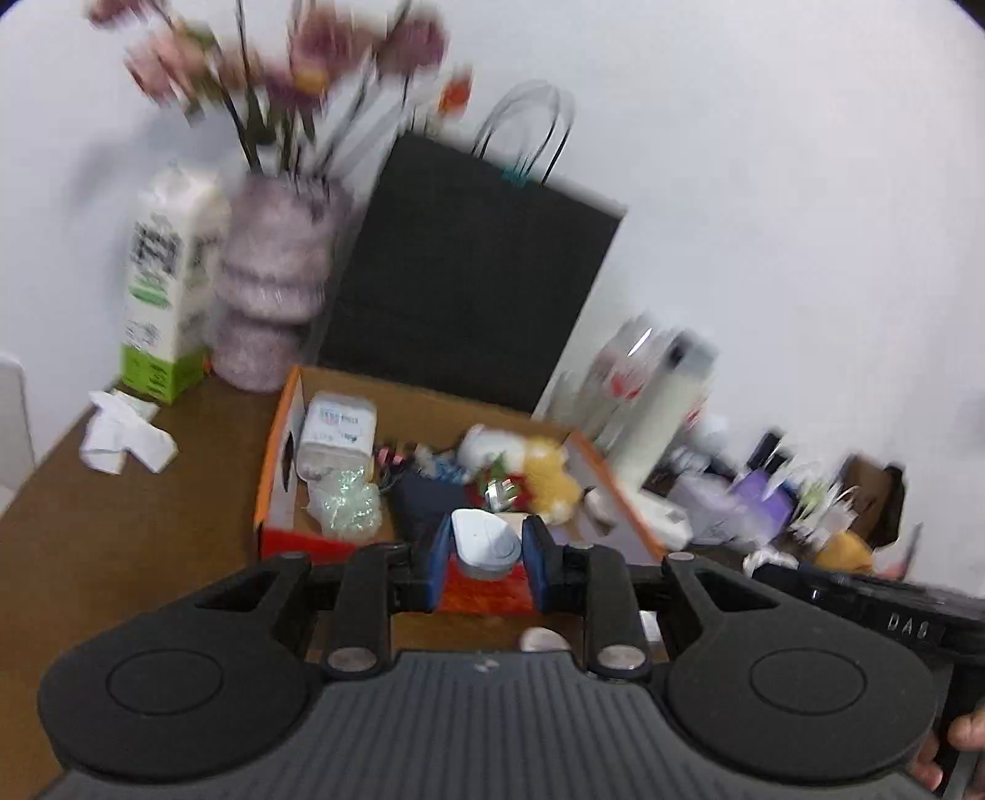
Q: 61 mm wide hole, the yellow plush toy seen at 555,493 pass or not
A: Yes.
